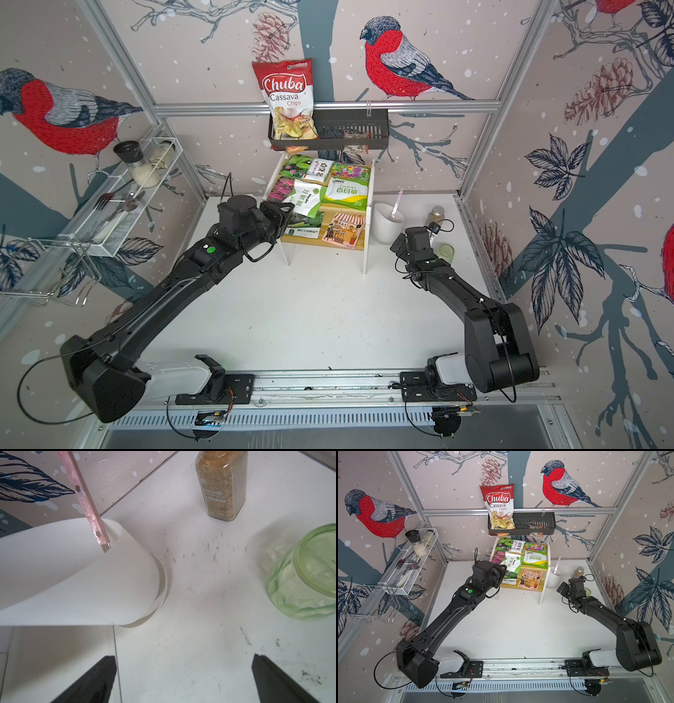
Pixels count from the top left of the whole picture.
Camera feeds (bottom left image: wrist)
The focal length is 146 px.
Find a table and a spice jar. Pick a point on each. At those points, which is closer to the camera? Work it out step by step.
Table: pixel (199, 597), depth ≈ 21.4 cm
Spice jar: pixel (222, 484), depth ≈ 17.6 cm
Compare the depths: 17.6 < 21.4
Closer to the camera: spice jar
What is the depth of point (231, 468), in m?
0.162
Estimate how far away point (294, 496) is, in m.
0.212
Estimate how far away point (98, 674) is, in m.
0.079
